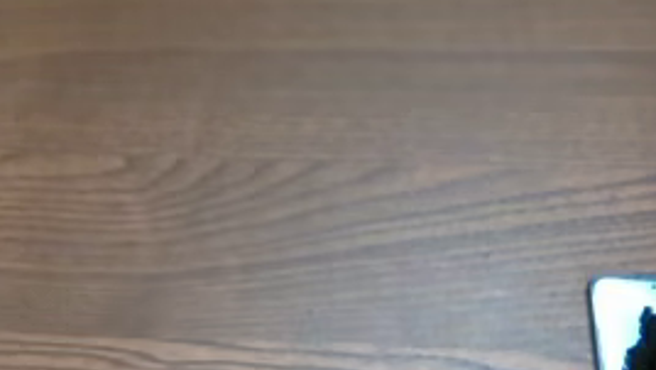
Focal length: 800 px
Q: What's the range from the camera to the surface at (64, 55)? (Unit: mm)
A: 575 mm
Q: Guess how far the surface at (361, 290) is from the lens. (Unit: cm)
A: 51.7 cm
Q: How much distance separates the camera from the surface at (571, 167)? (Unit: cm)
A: 55.3 cm
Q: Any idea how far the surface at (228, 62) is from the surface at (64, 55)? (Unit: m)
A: 0.124 m
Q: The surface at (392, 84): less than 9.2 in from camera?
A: No
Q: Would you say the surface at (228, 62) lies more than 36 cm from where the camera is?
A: Yes
